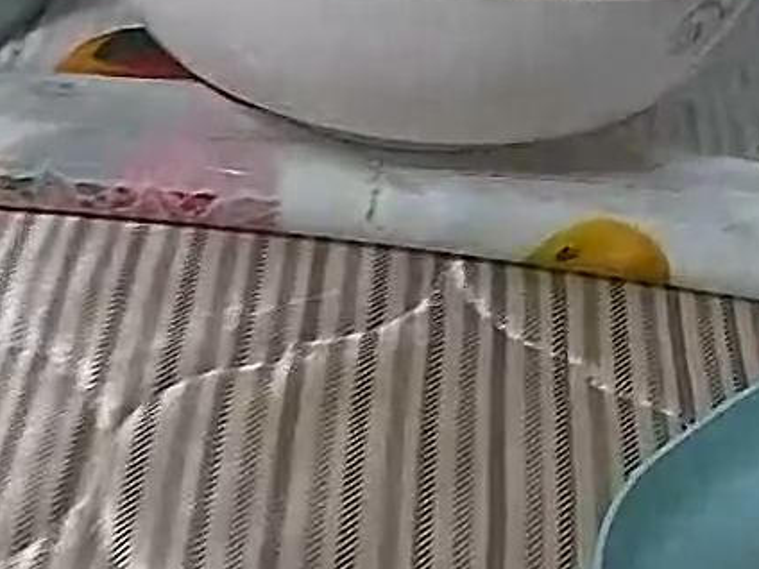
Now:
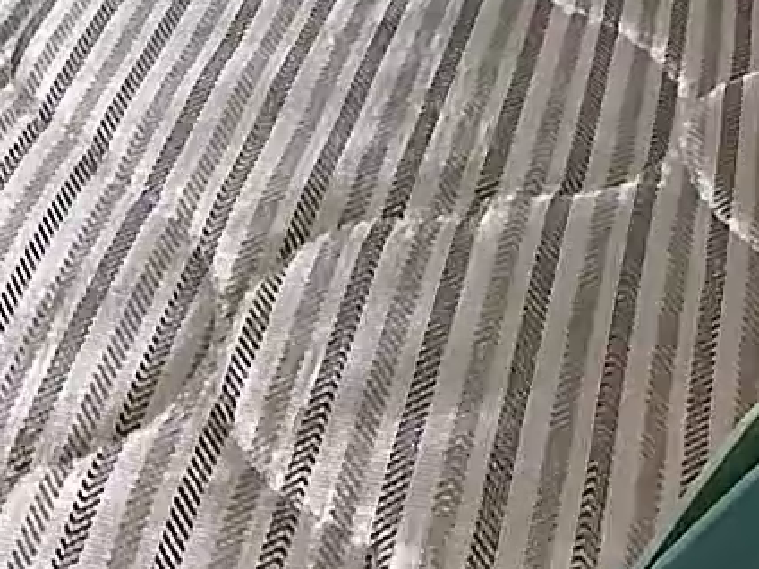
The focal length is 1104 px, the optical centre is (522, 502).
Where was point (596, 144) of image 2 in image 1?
[8, 502]
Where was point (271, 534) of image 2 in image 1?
out of view
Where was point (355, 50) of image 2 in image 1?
out of view
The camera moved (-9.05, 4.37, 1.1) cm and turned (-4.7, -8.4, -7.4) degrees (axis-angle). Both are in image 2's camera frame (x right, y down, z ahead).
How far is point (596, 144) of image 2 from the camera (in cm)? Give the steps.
Match in image 1: (8, 502)
Lens distortion: too large to triangulate
Depth by eye ~ 21.8 cm
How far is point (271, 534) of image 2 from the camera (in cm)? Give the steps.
Match in image 1: out of view, so can't triangulate
Depth by eye ~ 16.9 cm
